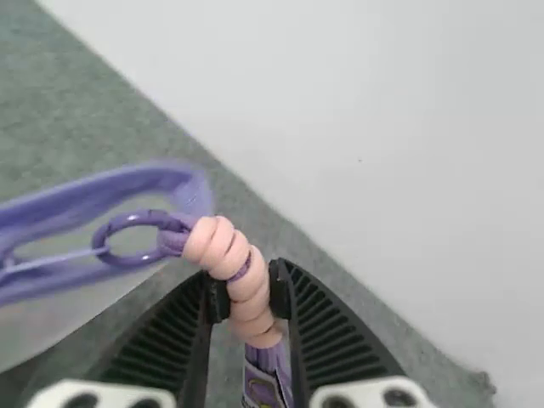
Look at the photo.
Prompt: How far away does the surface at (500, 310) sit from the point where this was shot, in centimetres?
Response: 51.1 cm

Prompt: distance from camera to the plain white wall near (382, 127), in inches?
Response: 15.8 in

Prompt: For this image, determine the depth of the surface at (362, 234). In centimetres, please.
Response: 49.6 cm

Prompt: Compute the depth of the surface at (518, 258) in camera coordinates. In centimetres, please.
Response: 45.1 cm

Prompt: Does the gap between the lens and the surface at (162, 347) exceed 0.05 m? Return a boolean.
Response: True

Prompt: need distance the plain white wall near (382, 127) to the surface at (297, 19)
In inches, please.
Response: 5.4 in

